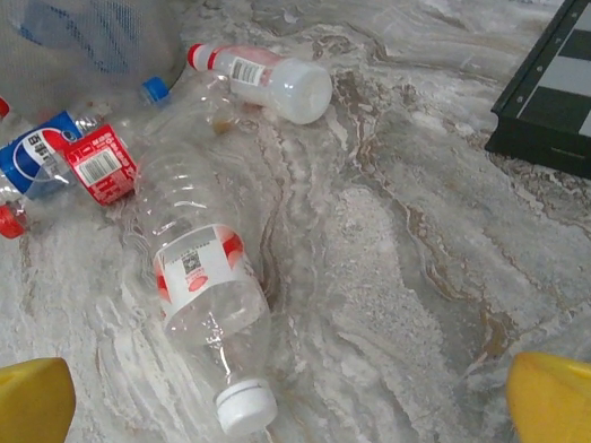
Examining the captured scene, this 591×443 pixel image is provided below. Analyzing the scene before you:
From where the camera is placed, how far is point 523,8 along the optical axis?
0.463 meters

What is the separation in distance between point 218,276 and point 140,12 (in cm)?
32.1

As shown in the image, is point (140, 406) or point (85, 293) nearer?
point (140, 406)

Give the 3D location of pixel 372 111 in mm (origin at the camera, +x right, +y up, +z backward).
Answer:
(72, 104, -415)

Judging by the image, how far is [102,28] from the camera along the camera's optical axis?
0.419m

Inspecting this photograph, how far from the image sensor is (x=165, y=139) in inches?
16.16

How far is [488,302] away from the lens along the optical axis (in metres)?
0.286

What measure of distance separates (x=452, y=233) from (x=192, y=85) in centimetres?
29.0

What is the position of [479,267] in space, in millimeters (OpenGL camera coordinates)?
(125, -31, -301)

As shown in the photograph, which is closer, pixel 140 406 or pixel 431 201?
pixel 140 406

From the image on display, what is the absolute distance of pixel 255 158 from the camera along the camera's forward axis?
1.346 ft

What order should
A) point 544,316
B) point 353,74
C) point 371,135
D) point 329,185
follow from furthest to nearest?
point 353,74 > point 371,135 > point 329,185 > point 544,316

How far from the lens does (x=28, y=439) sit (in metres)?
0.080

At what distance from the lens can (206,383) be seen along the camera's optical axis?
293mm

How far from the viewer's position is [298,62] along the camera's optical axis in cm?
38.1

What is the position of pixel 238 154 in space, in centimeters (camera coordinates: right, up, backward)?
(-5.4, 6.4, -41.9)

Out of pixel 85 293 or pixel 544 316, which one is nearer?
pixel 544 316

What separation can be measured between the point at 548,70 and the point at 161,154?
31.3cm

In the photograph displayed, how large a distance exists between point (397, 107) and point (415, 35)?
118 millimetres

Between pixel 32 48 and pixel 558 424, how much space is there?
0.482 meters

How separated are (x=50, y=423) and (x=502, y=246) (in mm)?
293

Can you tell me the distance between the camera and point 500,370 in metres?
0.261

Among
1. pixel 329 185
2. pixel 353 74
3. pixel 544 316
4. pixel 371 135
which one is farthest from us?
pixel 353 74
